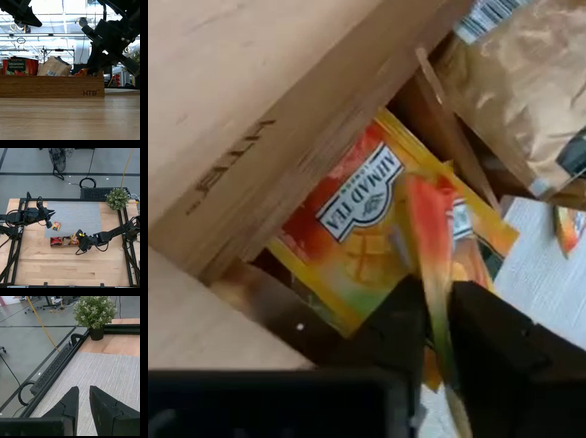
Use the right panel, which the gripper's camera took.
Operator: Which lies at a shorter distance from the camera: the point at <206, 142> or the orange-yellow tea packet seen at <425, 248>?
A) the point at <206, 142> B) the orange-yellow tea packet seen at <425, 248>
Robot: B
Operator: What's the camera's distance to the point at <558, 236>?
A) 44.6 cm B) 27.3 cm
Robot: B
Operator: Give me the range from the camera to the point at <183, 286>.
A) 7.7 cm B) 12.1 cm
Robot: B
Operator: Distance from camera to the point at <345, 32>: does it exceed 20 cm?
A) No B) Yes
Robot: A
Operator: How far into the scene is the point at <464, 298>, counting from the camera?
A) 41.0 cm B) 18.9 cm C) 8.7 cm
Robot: C
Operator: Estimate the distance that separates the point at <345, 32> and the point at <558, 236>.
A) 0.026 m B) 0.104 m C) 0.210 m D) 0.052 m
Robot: C
